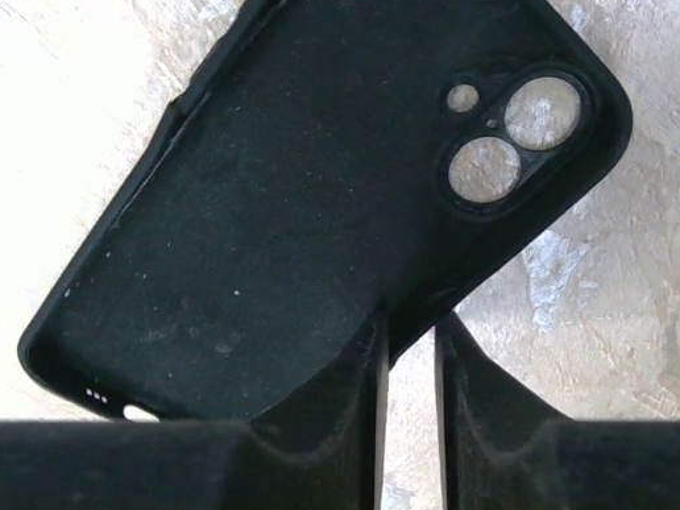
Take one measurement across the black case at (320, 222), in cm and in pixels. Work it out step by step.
Physical span ≈ 8.1 cm
Endpoints: (191, 82), (421, 332)
Apparent span = √((421 - 191)² + (332 - 82)²) = 340 px
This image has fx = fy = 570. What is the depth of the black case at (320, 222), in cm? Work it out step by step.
Depth = focal length · physical span / apparent span = 570 · 8.1 / 340 = 13.6 cm
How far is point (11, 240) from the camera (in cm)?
13.9
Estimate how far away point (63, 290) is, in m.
0.145
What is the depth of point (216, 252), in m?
0.140
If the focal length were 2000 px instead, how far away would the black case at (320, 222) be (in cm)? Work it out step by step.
Depth = focal length · physical span / apparent span = 2000 · 8.1 / 340 = 47.6 cm
